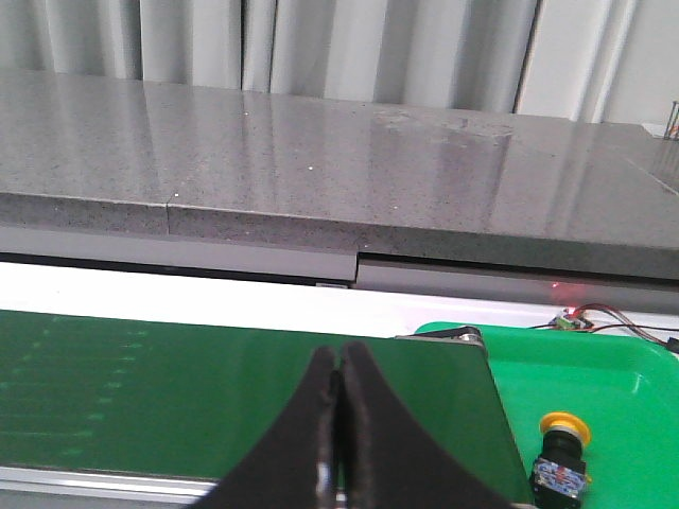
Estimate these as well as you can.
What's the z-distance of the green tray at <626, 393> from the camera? Its depth is about 19.9 in.
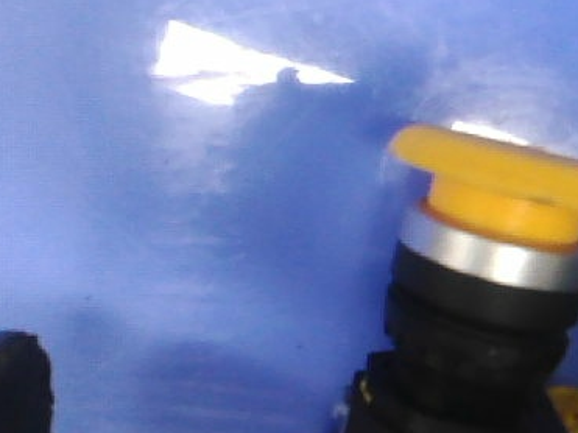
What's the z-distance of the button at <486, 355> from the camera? Its depth is about 4.3 in.
